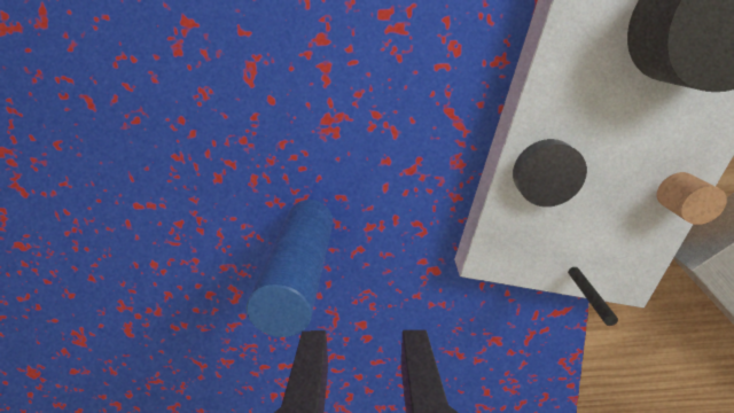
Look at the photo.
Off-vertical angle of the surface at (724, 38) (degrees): 90
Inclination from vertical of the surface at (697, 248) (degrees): 0
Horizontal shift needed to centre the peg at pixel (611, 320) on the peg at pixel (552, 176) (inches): 2.5
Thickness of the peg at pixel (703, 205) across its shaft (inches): 0.7
